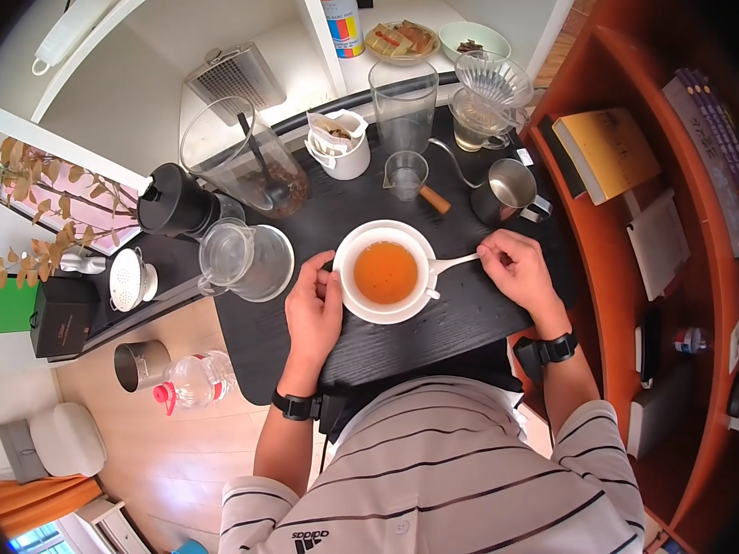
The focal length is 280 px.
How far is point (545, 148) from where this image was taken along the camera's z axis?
0.474 metres

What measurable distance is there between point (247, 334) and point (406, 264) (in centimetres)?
27.1

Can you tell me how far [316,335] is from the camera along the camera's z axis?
0.350 m

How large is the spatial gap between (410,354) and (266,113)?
0.480 metres

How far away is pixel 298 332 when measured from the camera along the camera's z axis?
35.1 cm

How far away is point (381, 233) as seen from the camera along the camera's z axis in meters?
0.343

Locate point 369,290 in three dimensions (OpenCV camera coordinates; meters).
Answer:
(-0.001, 0.018, 0.379)

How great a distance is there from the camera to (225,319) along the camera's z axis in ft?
1.410

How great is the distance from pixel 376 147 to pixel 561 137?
0.363 metres

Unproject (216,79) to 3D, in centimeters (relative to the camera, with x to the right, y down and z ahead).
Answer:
(-23.3, -30.9, 31.2)

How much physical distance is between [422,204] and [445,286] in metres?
0.138

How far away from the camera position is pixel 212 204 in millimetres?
351

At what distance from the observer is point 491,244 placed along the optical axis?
14.05 inches

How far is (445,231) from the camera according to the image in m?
0.412

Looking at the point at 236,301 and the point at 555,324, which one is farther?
the point at 236,301

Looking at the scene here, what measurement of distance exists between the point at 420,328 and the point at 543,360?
0.197m

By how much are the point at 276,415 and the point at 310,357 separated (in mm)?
103

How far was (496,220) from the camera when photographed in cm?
38.6

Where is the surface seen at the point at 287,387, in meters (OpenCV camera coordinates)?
(-0.111, 0.149, 0.352)

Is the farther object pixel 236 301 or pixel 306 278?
pixel 236 301
